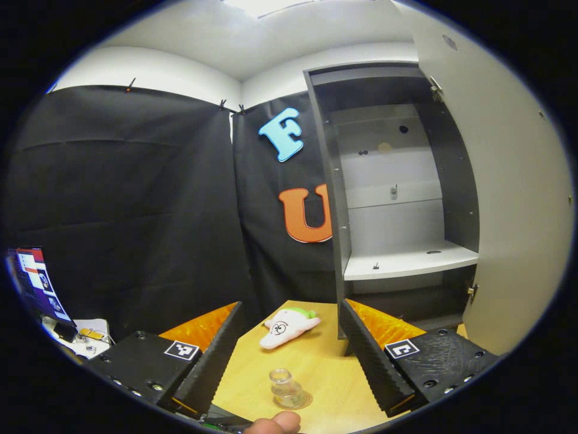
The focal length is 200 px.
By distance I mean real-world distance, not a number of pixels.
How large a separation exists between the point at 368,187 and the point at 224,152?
0.816 metres

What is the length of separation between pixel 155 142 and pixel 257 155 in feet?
1.870

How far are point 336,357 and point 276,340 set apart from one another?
197 millimetres

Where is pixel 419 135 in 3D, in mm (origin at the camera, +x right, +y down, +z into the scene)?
(454, -325, 502)

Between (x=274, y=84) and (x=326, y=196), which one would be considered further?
(x=274, y=84)

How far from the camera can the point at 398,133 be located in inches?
21.09

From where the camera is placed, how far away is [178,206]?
788 mm

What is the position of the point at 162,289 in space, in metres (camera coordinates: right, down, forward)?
(-0.572, 0.367, 0.674)

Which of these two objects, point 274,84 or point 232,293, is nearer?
point 232,293

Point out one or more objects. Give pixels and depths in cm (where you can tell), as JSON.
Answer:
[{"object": "small clear glass bottle", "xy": [286, 389]}, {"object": "monitor", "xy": [36, 283]}, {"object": "white plush toy", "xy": [289, 325], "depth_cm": 52.6}, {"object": "cabinet", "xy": [333, 199], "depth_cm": 37.8}]

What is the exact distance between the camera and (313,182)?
881mm

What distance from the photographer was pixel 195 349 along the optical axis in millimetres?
65

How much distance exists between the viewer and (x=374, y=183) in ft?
1.922

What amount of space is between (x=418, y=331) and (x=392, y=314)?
0.465 m

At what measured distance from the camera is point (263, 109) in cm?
102.0

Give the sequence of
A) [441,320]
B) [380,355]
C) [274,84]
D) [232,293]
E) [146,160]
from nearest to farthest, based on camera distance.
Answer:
[380,355] → [441,320] → [146,160] → [232,293] → [274,84]

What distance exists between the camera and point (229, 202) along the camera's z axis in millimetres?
978

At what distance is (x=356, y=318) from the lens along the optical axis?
10.5 centimetres
